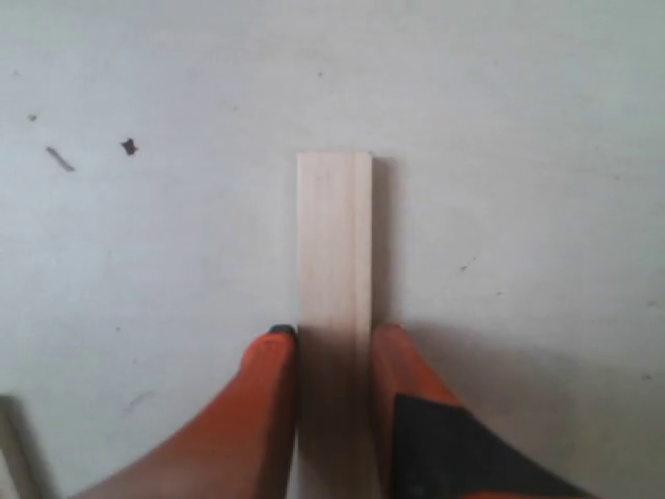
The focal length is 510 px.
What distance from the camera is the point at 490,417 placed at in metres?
0.128

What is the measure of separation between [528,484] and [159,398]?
0.097 m

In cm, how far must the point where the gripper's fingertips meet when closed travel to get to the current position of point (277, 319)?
1.9

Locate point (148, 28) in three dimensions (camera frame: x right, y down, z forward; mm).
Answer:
(-45, -49, 127)

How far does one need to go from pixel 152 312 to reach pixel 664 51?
0.461 feet

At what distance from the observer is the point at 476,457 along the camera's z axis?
2.68 inches

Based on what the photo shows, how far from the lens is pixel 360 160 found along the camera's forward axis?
4.48 inches

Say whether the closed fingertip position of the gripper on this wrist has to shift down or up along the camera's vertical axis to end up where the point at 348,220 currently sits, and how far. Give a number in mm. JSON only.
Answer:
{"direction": "up", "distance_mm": 33}

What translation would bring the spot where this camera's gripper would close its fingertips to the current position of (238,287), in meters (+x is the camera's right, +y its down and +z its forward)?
(-0.025, -0.017, 0.009)

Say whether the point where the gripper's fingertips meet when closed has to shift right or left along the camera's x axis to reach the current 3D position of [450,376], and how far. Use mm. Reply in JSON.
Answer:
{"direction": "right", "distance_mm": 28}

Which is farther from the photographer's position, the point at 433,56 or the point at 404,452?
the point at 433,56

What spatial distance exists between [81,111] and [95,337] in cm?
5.6

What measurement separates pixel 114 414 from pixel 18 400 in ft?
0.080

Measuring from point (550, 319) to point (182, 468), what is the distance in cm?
9.8

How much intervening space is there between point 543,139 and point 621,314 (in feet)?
0.153

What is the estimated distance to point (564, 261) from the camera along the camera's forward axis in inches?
4.99

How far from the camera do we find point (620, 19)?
125 millimetres

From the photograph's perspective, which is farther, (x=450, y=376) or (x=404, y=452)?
(x=450, y=376)

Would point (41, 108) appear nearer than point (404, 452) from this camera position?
No

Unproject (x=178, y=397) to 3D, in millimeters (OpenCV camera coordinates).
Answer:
(-38, 43, 129)

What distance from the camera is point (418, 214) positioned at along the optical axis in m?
0.127

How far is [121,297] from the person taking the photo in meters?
0.129

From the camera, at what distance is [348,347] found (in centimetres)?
10.3

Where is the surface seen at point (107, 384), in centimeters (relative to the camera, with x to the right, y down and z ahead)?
(-5.6, 4.0, 13.0)

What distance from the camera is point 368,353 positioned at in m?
0.105
